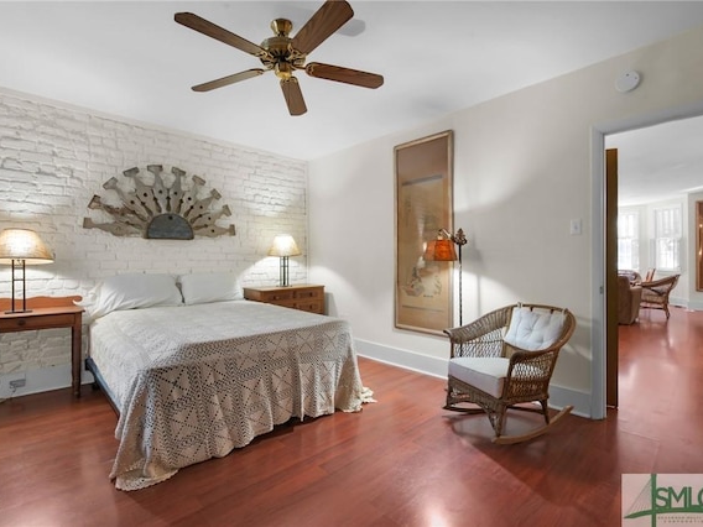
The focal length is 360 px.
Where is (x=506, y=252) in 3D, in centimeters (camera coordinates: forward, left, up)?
(311, -134, 9)

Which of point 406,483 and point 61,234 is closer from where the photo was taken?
point 406,483

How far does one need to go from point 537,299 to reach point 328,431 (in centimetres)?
192

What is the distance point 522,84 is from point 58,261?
4272 mm

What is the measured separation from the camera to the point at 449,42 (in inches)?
93.3

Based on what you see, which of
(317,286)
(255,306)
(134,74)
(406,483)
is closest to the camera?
(406,483)

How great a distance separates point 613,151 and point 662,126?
1.55 meters

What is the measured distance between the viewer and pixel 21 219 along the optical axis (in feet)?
10.1

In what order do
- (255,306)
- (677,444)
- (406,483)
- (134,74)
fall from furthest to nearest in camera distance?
(255,306), (134,74), (677,444), (406,483)

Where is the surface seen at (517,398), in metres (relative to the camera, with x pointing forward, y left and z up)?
(2.30, -1.07, -0.87)

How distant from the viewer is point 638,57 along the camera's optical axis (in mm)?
2417

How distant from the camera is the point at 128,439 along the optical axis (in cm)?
188

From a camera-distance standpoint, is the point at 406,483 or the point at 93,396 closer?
the point at 406,483

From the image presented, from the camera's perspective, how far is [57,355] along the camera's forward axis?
3227 mm

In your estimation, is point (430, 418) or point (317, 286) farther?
point (317, 286)

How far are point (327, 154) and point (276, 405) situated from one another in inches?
133

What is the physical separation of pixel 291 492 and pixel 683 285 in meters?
9.79

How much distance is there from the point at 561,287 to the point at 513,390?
1.00m

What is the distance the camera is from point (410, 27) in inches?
87.5

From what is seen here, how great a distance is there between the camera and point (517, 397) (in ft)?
7.55

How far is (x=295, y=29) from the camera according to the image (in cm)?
227

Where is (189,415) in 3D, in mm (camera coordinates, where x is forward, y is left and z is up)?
(2019, 902, -848)

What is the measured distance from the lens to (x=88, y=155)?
3.40 metres
